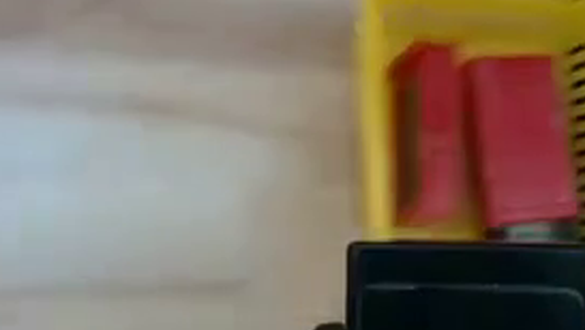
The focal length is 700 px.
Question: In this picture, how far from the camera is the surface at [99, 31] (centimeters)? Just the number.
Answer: 25.6

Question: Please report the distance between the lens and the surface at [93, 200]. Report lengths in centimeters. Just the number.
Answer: 24.7

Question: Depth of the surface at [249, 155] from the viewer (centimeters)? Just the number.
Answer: 26.0

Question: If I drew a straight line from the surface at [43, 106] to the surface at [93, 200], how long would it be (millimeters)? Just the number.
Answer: 35

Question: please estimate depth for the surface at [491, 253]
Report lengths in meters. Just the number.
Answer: 0.091

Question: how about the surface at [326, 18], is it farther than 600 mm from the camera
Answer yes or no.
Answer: No

